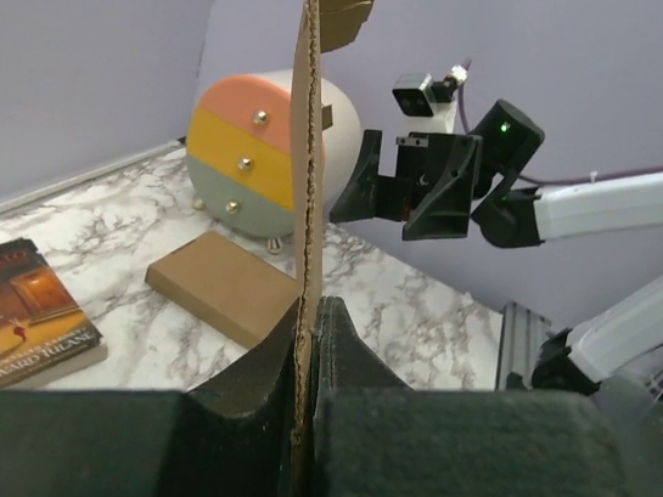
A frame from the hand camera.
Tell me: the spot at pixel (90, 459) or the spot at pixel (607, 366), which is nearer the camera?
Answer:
The spot at pixel (90, 459).
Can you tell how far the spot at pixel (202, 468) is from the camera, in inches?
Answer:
Around 1.5in.
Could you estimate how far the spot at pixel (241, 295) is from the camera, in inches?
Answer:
Around 24.7in.
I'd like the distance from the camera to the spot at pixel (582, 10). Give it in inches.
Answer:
Around 26.3in.
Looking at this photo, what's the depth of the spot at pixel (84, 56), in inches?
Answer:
Around 26.7in.
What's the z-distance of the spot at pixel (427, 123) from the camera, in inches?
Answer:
Around 20.1in.
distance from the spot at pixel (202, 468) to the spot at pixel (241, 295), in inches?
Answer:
Around 23.7in.
